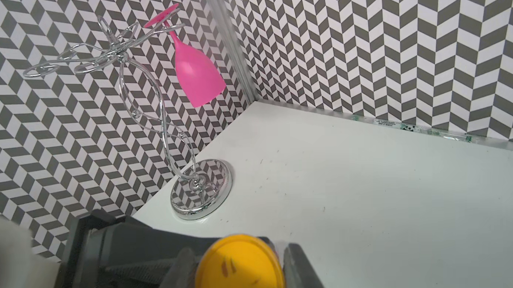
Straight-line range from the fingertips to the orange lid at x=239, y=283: 1 centimeter.
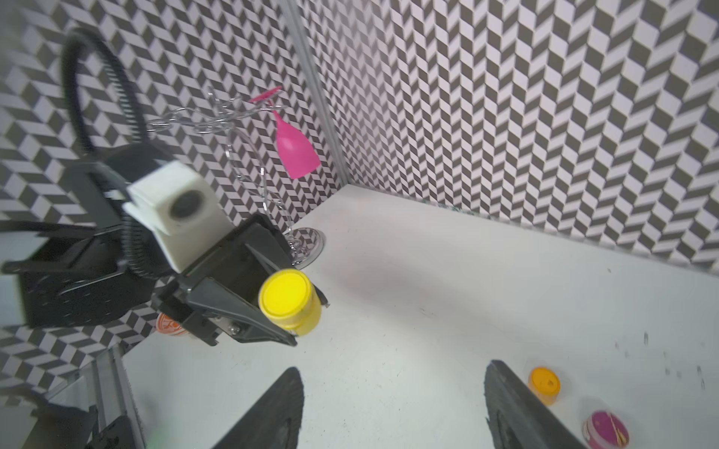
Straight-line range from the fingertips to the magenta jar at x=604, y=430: 34 centimeters.
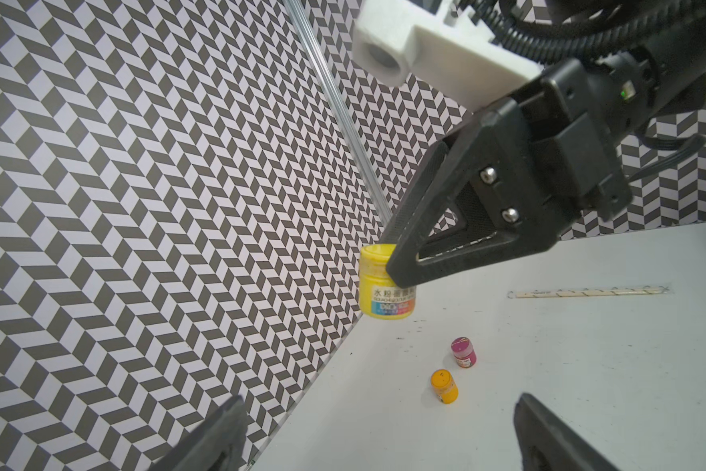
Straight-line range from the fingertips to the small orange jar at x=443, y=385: 35 centimeters.
